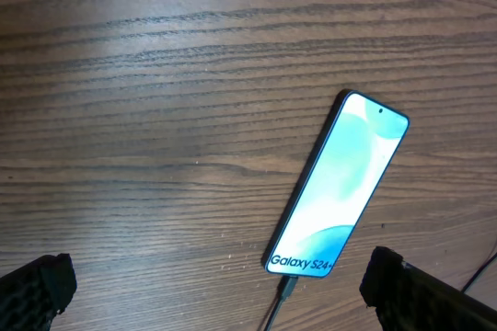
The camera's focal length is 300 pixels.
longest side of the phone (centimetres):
15.7
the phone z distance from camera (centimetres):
22.7
